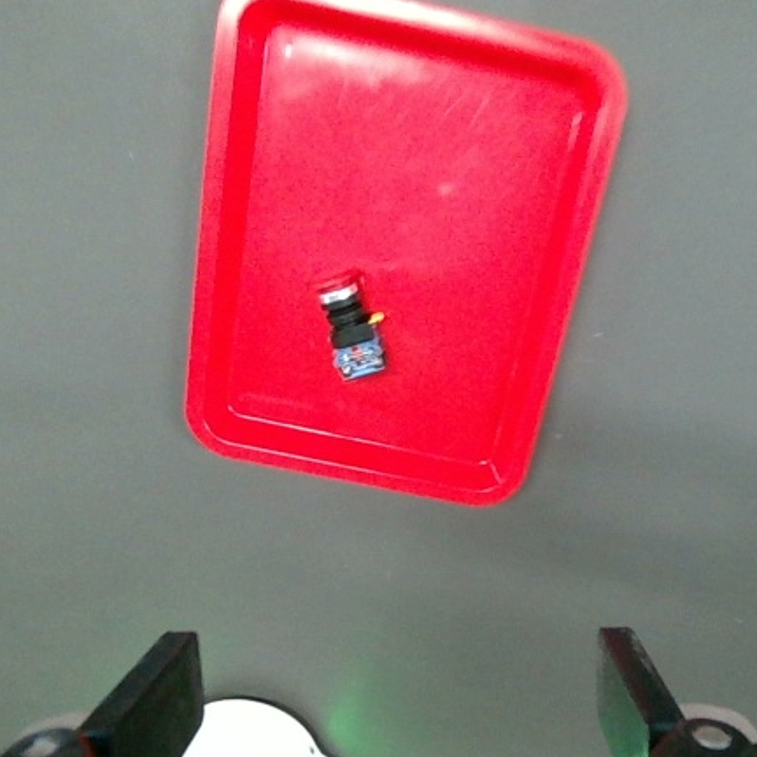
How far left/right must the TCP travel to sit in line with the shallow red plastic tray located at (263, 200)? Left 0.122 m
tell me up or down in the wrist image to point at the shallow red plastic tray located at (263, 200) Up
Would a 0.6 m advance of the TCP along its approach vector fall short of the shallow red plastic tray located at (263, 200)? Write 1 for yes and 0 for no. 0
